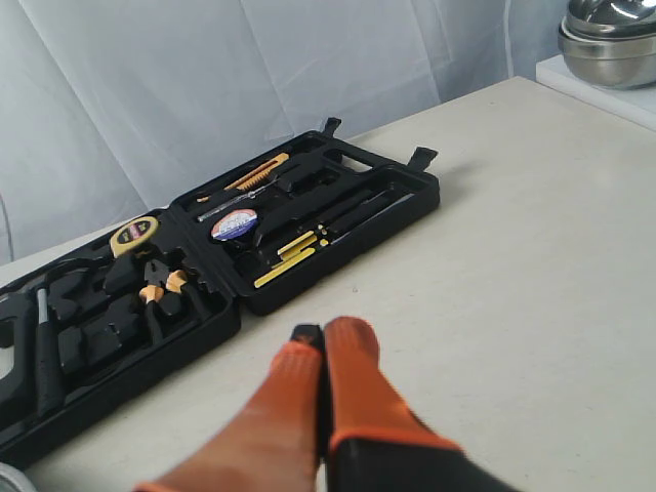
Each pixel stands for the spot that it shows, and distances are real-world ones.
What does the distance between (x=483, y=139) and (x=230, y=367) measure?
0.372m

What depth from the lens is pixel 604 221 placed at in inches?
16.12

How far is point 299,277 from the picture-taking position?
441mm

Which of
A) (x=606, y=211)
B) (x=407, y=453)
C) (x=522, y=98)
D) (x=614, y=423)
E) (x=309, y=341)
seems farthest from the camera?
(x=522, y=98)

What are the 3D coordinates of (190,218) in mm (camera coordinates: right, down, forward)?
(-157, -8, 584)

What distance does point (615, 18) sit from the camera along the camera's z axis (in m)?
0.544

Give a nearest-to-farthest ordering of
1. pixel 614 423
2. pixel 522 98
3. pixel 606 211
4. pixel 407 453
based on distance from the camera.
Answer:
pixel 407 453 < pixel 614 423 < pixel 606 211 < pixel 522 98

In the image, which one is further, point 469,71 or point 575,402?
point 469,71

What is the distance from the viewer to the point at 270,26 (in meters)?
0.670

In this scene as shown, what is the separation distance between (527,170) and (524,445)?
292 millimetres

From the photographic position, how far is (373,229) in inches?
18.36

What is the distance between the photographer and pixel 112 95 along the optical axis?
0.670 metres

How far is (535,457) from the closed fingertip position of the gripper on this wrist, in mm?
214

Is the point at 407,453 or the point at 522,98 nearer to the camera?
the point at 407,453

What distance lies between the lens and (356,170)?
1.961ft

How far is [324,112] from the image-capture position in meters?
0.745

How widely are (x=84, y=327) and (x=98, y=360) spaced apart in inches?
3.02

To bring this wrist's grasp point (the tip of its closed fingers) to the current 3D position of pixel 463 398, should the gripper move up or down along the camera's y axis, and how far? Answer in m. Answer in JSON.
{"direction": "down", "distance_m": 0.076}

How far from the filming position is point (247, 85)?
708mm

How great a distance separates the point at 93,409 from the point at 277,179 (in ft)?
1.060

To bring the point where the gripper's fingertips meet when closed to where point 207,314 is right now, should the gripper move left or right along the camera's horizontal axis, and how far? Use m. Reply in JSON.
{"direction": "left", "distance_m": 0.100}

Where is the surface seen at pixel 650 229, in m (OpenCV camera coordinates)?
(0.246, 0.003, 0.388)

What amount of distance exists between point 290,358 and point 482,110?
59.9 cm

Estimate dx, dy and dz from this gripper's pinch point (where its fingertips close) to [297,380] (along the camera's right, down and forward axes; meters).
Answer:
(-0.004, -0.005, -0.032)

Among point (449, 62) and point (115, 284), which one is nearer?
point (115, 284)

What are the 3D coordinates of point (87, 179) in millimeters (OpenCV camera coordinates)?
(-339, -65, 723)

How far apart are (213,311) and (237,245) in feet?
0.326
